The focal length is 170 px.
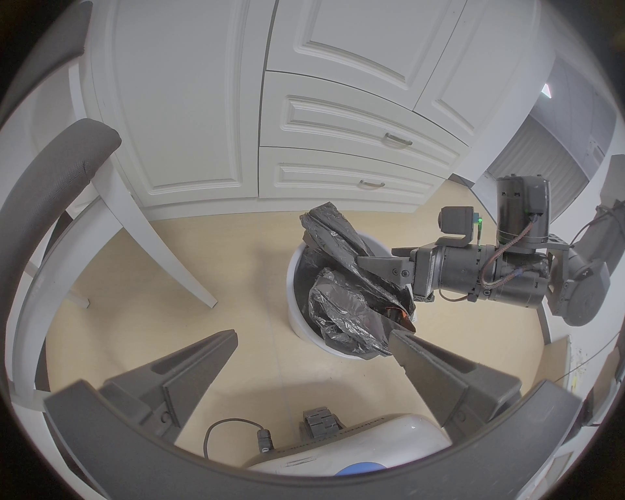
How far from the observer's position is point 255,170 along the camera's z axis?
0.437 m

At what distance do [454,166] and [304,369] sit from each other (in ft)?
3.086

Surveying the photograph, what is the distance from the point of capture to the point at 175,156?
1.058ft

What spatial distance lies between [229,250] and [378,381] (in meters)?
0.594

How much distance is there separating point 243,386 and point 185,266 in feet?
1.228

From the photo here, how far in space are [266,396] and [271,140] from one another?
625mm

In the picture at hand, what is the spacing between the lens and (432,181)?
2.038ft

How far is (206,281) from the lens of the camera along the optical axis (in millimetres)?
435

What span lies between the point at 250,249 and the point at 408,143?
604 mm

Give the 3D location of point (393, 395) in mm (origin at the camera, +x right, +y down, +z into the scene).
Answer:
(236, 422, 365)

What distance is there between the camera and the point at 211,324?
0.380m

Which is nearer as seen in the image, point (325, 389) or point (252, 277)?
point (325, 389)

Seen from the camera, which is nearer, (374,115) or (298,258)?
(298,258)

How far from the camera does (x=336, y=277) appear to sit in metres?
0.205

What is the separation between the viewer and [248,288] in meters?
0.456

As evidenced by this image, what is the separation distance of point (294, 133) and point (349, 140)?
157 millimetres

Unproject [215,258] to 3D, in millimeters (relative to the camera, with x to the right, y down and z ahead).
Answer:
(-299, 26, 475)

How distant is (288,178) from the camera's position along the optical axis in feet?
1.610

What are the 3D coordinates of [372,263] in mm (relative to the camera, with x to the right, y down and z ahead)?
(70, 15, 187)

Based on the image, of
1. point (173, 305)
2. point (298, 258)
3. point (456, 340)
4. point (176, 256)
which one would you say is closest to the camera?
point (298, 258)

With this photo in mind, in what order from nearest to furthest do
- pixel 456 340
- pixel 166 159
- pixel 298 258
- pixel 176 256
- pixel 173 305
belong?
pixel 298 258
pixel 166 159
pixel 173 305
pixel 176 256
pixel 456 340

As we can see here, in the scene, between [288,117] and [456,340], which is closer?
[288,117]

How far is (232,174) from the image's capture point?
427mm
